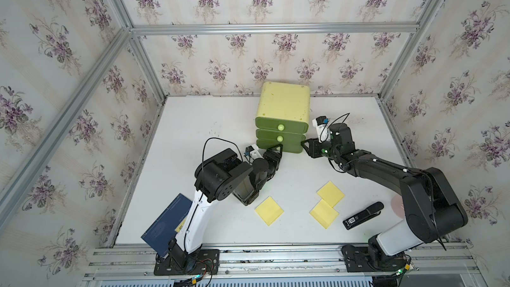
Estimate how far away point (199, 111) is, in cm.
121.8
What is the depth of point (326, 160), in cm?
82.4
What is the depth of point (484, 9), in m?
0.733
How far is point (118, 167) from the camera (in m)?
0.916
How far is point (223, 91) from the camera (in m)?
1.242
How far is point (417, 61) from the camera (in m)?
1.024
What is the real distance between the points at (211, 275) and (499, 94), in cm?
103.6
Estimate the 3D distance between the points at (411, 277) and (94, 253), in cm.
102.2
